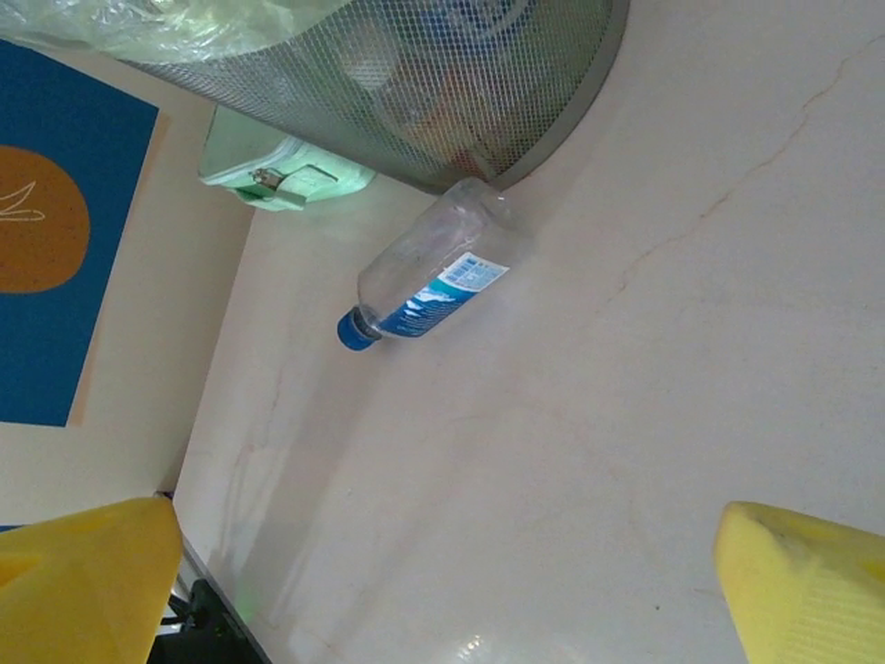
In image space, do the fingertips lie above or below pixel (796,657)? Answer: Above
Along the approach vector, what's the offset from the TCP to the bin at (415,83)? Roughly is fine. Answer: 10 in
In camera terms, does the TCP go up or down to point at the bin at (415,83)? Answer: Up
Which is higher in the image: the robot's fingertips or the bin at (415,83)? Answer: The bin at (415,83)
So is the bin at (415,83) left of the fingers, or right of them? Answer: Left
